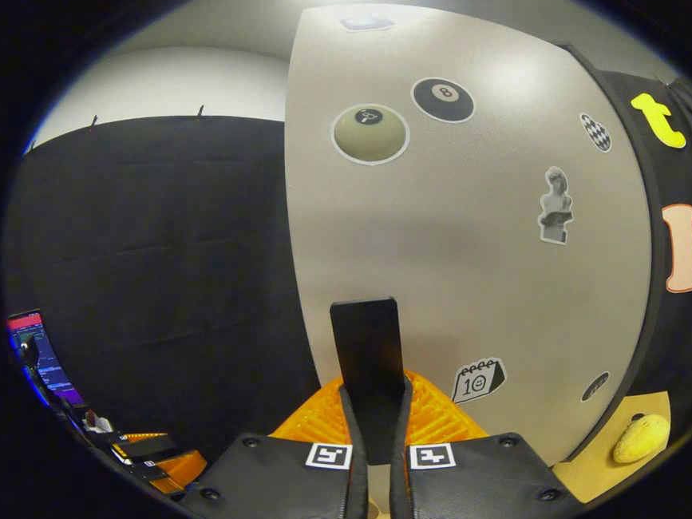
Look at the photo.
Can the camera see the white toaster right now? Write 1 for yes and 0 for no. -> 0
Locate a calendar sticker and estimate the distance from the camera (cm). Not visible? Then just say "can't see it". -> [478, 379], 14 cm
black billiard-ball sticker visible? Write 1 for yes and 0 for no. -> 1
Which object has the greater depth, the point at [178, 374] or the point at [457, 171]? -> the point at [178, 374]
